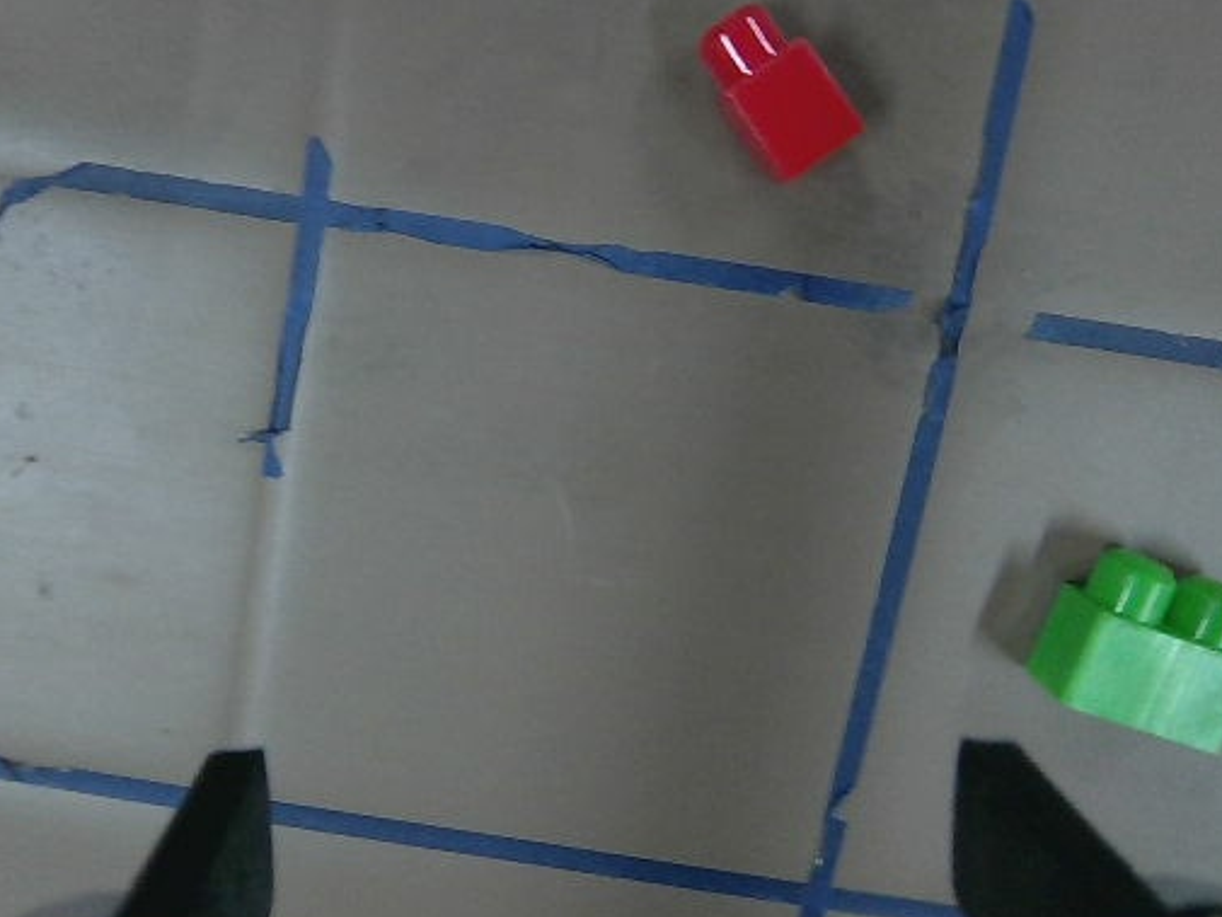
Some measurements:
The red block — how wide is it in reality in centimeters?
3.5 centimetres
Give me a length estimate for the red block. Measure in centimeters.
5.8 centimetres
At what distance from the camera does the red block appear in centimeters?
37.2 centimetres
